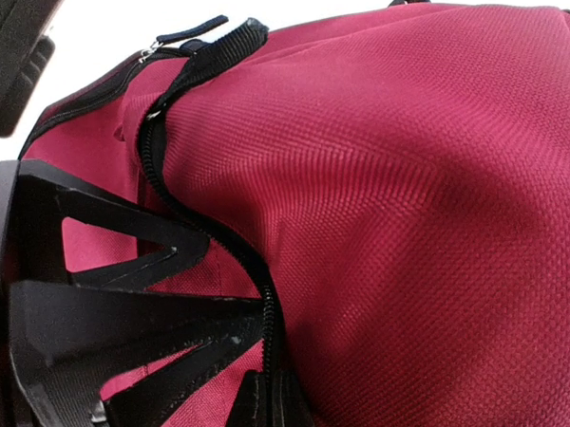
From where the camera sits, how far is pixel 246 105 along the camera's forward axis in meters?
0.092

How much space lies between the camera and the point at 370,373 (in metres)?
0.071

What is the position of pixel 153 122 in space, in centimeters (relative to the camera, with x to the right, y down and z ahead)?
(-4.7, -3.3, 10.8)

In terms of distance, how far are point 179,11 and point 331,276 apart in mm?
289

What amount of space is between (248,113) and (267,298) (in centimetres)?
5.5

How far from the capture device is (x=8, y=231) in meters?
0.063

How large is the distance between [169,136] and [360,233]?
0.239ft

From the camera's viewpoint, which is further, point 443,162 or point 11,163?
point 11,163

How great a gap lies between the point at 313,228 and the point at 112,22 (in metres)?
0.349

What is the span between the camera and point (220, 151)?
0.093m

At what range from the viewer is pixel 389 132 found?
0.071 metres

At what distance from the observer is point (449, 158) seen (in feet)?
0.206

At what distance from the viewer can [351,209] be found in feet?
0.262

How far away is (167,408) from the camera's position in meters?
0.079

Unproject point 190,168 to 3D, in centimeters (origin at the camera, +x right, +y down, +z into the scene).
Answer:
(-3.0, -1.4, 10.1)

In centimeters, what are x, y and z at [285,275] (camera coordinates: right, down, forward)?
(0.0, 1.8, 9.5)

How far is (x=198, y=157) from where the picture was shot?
0.322ft

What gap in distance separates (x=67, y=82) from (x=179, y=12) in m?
0.161

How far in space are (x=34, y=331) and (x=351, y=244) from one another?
70 millimetres

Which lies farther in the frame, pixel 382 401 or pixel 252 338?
pixel 252 338
